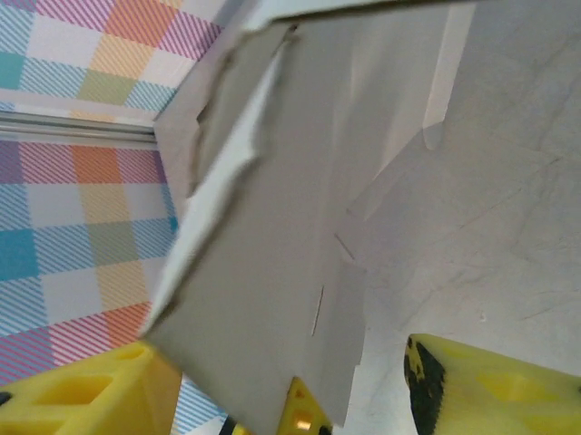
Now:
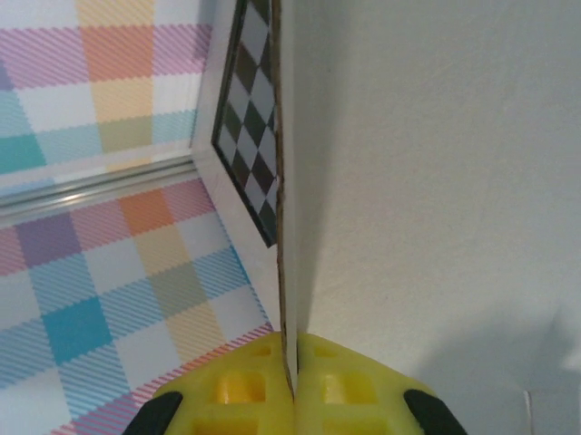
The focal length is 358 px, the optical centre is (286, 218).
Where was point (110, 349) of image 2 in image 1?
[35, 282]
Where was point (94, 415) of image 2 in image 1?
[5, 341]
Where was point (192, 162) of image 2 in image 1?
[152, 134]
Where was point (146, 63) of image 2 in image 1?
[157, 36]
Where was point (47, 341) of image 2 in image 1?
out of view
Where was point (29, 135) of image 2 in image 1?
[20, 57]
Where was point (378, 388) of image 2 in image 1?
on the gripper
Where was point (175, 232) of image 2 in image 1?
[120, 191]
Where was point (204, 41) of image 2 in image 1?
[210, 37]
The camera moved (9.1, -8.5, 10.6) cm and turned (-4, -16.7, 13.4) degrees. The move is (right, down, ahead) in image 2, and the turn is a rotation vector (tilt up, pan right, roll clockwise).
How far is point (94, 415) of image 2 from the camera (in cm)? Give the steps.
In image 1: (5, 341)
Lens distortion: small
Corrected for the turn = (5, 341) rotated by (4, 16.7, -13.4) degrees = (175, 339)
Disparity in x = 175 - 94 = 81 px
Pixels from centre = 175 - 286 = -111 px
Depth = (focal length × move right - pixels from centre × move ahead) / disparity = (358 × 9.1 - (-111) × 10.6) / 81 = (3257.8 - (-1176.6)) / 81 = 4434.4 / 81 = 54.7 cm
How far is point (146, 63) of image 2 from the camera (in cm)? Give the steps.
In image 1: (157, 36)
Lens distortion: small
Corrected for the turn = (157, 36) rotated by (4, 16.7, -13.4) degrees = (224, 41)
Disparity in x = 224 - 146 = 78 px
Pixels from centre = 224 - 286 = -62 px
Depth = (focal length × move right - pixels from centre × move ahead) / disparity = (358 × 9.1 - (-62) × 10.6) / 78 = (3257.8 - (-657.2)) / 78 = 3915 / 78 = 50.2 cm
